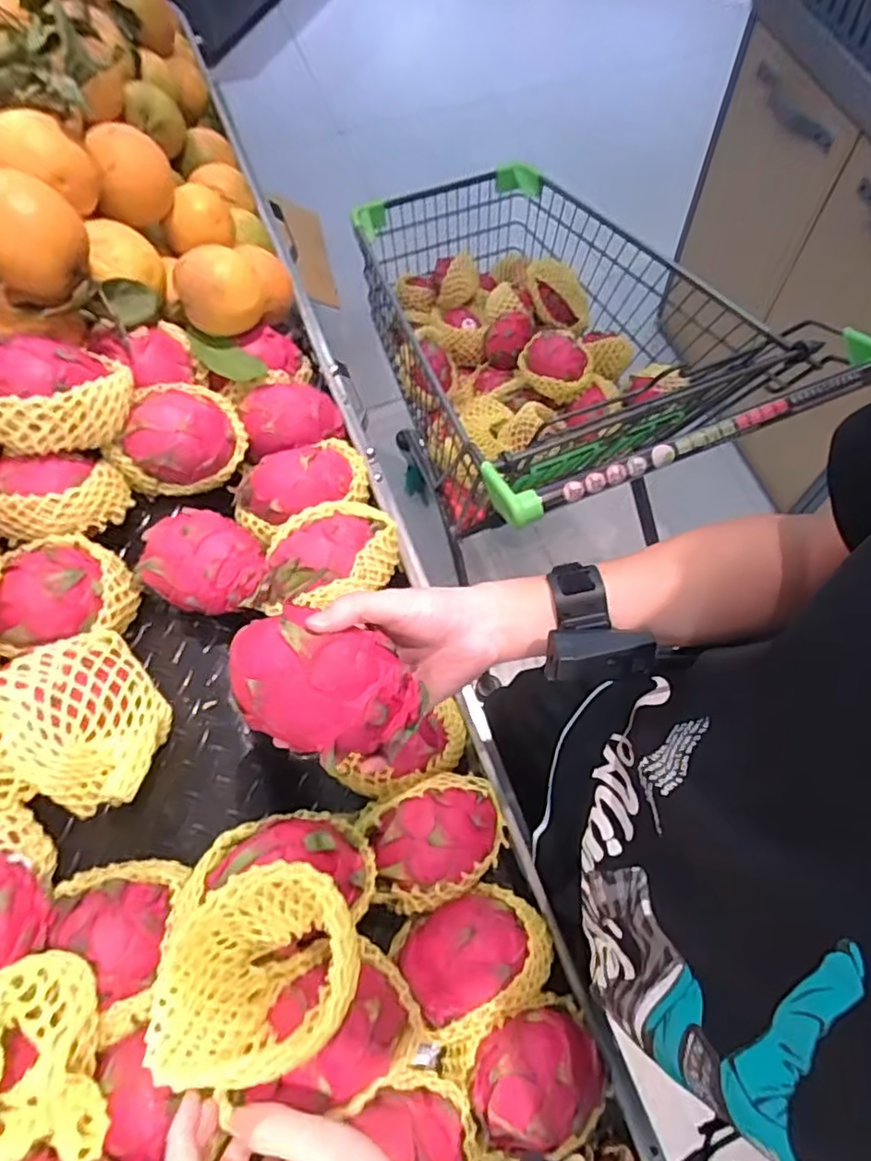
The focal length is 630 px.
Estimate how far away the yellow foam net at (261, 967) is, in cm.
38.9
